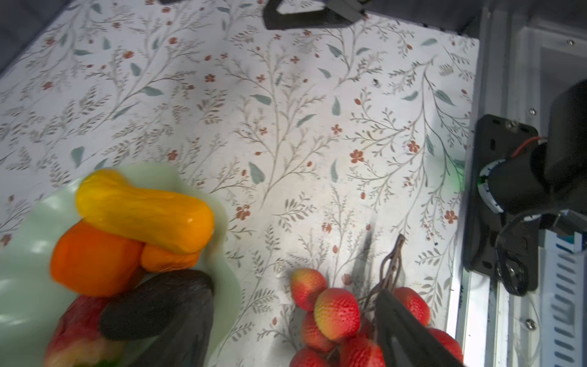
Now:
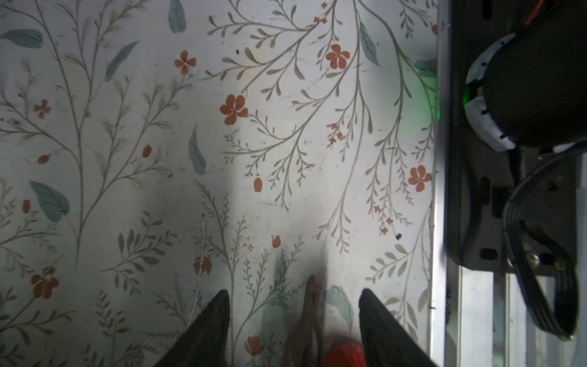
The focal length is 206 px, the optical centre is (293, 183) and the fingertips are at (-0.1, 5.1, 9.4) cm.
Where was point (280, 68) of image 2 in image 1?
[383, 144]
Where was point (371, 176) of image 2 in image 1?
[424, 208]
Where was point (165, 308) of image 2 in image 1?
[302, 244]
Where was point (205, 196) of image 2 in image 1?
[334, 193]
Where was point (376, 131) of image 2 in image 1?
[429, 186]
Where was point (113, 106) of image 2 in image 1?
[297, 139]
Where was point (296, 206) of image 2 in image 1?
[381, 212]
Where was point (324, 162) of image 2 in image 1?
[400, 194]
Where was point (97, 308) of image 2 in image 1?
[266, 233]
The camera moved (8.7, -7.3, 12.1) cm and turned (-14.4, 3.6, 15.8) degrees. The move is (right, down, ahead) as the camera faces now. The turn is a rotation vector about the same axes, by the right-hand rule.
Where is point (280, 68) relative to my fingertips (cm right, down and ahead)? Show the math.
Match in image 1: (383, 144)
Lens distortion: small
Corrected for the turn = (383, 144) rotated by (14.4, -3.6, -15.8) degrees = (354, 65)
Disparity in x = 354 − 280 = 74 px
Pixels from centre = 354 − 293 = 61 px
Depth = (focal length × move right − pixels from centre × move ahead) ÷ disparity = (206 × 8.7 − 61 × 12.1) ÷ 74 = (1792.2 − 738.1) ÷ 74 = 1054.1 ÷ 74 = 14.2 cm
Right of the camera ≈ -0.9 cm
Down from the camera ≈ -7.4 cm
Offset = (right, down, depth) − fingertips = (-0.9, -7.4, 14.2) − (-0.1, 5.1, 9.4) = (-0.8, -12.5, 4.8) cm
If I closed now, would that point be between the fingertips? no
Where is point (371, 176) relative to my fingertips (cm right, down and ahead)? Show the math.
Match in image 1: (424, 208)
Lens distortion: small
Corrected for the turn = (424, 208) rotated by (14.4, -3.6, -15.8) degrees = (404, 122)
Disparity in y = 122 − 176 = -54 px
Pixels from centre = 122 − 183 = -61 px
Depth = (focal length × move down − pixels from centre × move ahead) ÷ disparity = (206 × (-7.3) − (-61) × 12.1) ÷ (-54) = (-1503.8 − (-738.1)) ÷ (-54) = -765.7 ÷ (-54) = 14.2 cm
Right of the camera = (x − centre x) × depth ÷ focal length = (371 − 293) × 14.2 ÷ 206 = 5.4 cm
Down from the camera = (y − centre y) × depth ÷ focal length = (176 − 183) × 14.2 ÷ 206 = -0.5 cm
Offset = (right, down, depth) − fingertips = (5.4, -0.5, 14.2) − (-0.1, 5.1, 9.4) = (5.5, -5.6, 4.8) cm
If I closed now, would that point be between the fingertips? no
